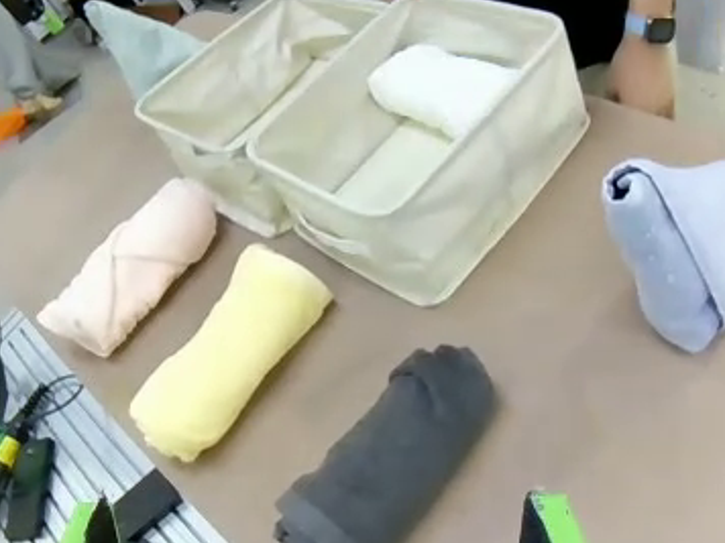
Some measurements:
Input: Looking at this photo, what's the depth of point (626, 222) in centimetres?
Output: Somewhere near 46.1 centimeters.
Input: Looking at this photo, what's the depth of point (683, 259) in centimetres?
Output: Somewhere near 49.8 centimeters.
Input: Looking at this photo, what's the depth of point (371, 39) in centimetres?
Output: Somewhere near 78.6 centimeters.
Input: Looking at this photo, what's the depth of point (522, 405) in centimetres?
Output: Somewhere near 59.8 centimeters.
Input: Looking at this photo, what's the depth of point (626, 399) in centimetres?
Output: Somewhere near 56.7 centimeters.
